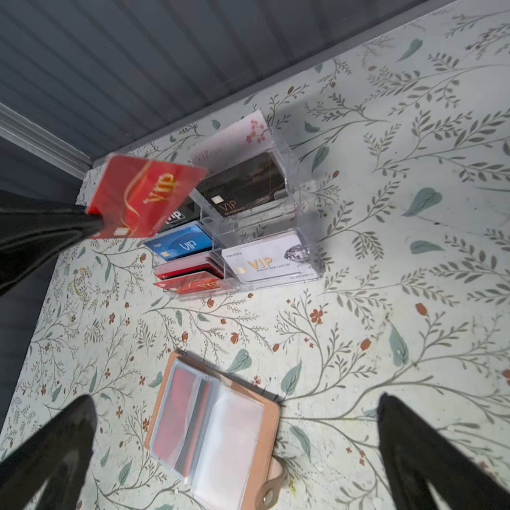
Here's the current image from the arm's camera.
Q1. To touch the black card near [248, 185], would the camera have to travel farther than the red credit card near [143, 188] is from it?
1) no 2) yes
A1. 2

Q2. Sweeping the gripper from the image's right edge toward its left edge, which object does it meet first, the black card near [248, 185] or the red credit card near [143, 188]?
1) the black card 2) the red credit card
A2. 1

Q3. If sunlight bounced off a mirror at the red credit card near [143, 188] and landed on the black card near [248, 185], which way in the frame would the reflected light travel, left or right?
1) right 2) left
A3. 1

